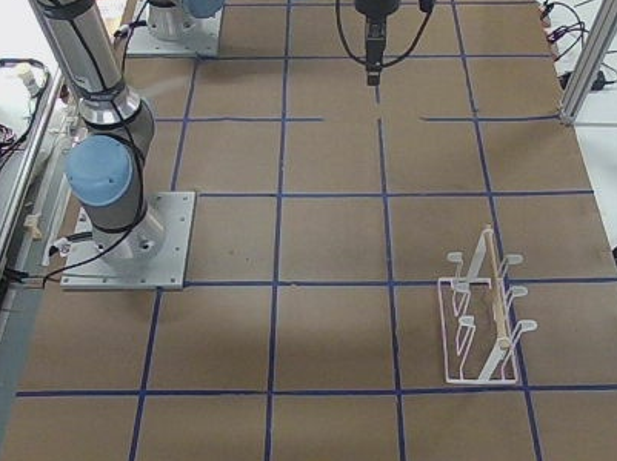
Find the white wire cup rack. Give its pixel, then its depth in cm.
(480, 337), 111.5 cm
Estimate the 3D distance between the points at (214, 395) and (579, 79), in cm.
108.4
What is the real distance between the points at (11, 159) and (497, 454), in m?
2.167
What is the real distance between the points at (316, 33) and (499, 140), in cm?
60.8
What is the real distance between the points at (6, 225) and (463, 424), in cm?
186.6
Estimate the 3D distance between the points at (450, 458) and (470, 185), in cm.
64.1
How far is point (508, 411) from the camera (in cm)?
104.0
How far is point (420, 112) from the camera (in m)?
1.432
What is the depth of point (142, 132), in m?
1.109
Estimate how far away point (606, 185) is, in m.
1.408
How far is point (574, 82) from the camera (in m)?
1.331
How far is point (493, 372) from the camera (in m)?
1.065
